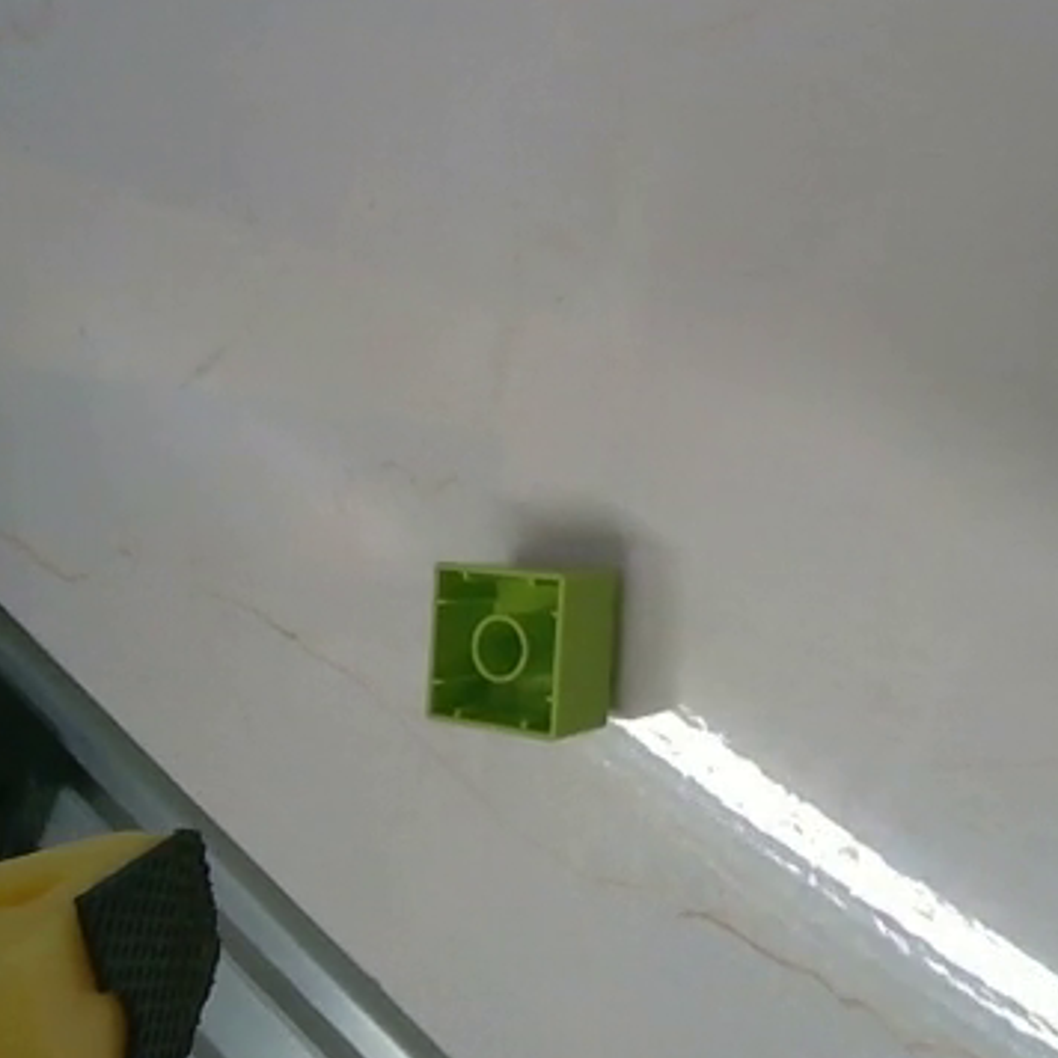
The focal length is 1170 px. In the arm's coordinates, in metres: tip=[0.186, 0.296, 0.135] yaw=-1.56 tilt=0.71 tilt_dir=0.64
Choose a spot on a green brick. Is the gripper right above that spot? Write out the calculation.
Green brick: pixel (521, 640)
Going straight down, the gripper lands at: (1019, 729)
Error right in the image ≈ -0.090 m
Error up in the image ≈ 0.014 m
Image right, in the arm's axes = (cos(yaw), sin(yaw)) = (cos(-1.56), sin(-1.56)) = (0.011, -1.000)
Image up, in the arm's axes = (-sin(yaw), cos(yaw)) = (1.000, 0.011)
Move = error right * image right + error up * image up = -0.090 * (0.011, -1.000) + 0.014 * (1.000, 0.011) = (0.013, 0.090) m
Target = tip + move = (0.186, 0.296) + (0.013, 0.090) = (0.199, 0.386) m
Length of the move = sqrt(0.013^2 + 0.090^2) = 0.091 m
Lined up (within 0.02 m)? 0.091 >= 0.02, so no
